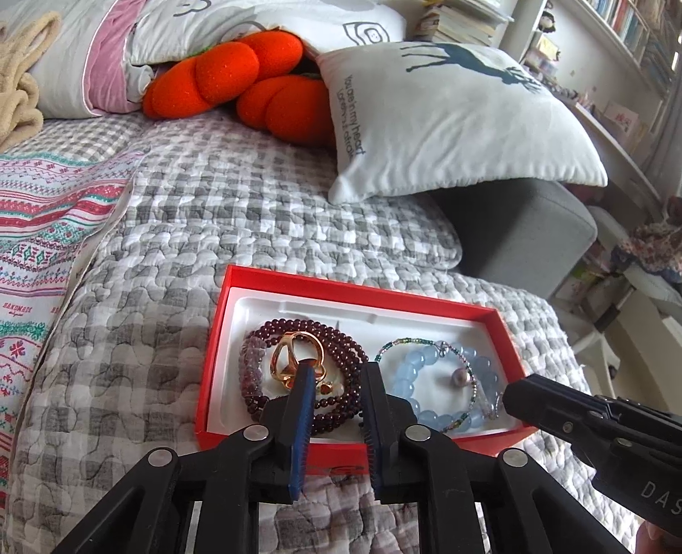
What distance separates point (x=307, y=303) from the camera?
Around 17.7 cm.
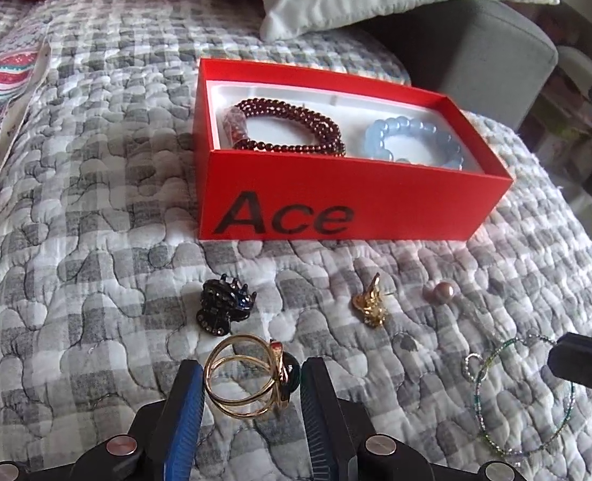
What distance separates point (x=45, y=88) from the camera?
Around 27.2 cm.
